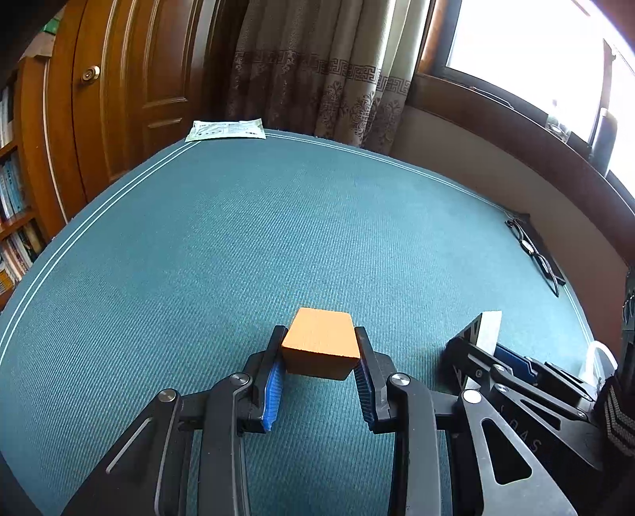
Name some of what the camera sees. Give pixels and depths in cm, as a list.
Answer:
- slab [487, 329]: 13.1 cm
- teal fabric worktop [278, 238]: 20.8 cm
- orange wooden block [320, 343]: 9.4 cm

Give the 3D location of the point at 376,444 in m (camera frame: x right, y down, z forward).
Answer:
(0.033, 0.097, 0.107)

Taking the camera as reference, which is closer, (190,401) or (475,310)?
(190,401)

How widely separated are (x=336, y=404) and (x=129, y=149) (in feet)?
3.395

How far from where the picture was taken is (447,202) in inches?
13.58

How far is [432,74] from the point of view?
0.496 m

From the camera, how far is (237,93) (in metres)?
0.646

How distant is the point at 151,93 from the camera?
0.553m

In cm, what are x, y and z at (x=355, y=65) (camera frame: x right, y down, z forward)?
(10.3, -55.2, 48.8)

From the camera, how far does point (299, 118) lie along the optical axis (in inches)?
25.96

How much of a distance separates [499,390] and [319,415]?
0.092 metres

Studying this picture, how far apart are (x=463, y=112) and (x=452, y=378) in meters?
0.639

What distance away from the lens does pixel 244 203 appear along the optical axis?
0.774 feet

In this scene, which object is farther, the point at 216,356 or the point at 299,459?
the point at 216,356

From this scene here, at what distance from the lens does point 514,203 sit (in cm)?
45.0

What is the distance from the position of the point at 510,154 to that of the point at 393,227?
0.480 metres

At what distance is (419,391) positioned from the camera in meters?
0.068

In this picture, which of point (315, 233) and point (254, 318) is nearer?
point (254, 318)
